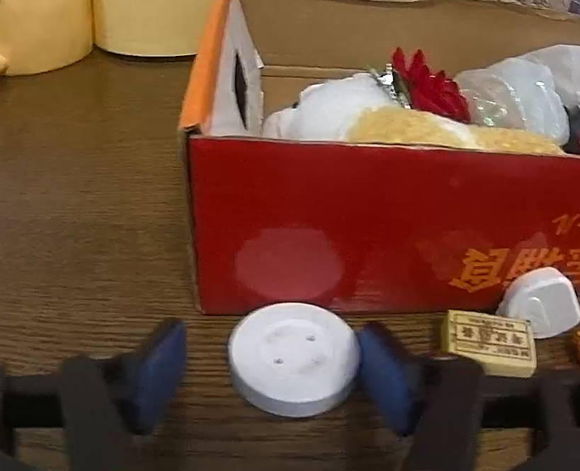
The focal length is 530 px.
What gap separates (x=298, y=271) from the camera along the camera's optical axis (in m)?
0.17

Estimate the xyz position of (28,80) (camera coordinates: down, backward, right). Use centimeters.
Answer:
(-11.4, -35.0, -19.6)

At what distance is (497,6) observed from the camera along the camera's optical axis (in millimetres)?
332

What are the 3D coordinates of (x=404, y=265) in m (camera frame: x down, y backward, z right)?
(0.010, -0.171, 0.038)

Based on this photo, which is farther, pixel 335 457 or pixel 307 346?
pixel 307 346

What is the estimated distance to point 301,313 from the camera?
175mm

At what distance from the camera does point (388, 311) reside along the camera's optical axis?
187mm

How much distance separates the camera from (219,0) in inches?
10.13

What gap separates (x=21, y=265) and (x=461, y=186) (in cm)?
17.0

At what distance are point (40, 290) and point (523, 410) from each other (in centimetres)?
17.1

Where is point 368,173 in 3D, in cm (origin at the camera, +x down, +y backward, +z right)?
(-1.7, -14.5, 2.2)

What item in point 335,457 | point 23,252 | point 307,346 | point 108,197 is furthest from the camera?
point 108,197

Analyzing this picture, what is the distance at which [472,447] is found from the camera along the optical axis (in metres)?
0.07

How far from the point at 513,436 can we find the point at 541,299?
0.164 ft

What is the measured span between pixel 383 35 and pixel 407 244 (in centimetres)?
23.1

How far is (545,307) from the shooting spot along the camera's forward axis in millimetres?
171

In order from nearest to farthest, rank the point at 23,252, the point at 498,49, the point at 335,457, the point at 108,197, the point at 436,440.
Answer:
the point at 436,440 < the point at 335,457 < the point at 23,252 < the point at 108,197 < the point at 498,49

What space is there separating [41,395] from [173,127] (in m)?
0.23

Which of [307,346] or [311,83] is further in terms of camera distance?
[311,83]

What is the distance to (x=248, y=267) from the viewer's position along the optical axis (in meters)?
0.17

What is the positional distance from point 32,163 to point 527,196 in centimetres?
23.9

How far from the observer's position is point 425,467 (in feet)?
0.22

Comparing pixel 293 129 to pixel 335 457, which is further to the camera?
pixel 293 129
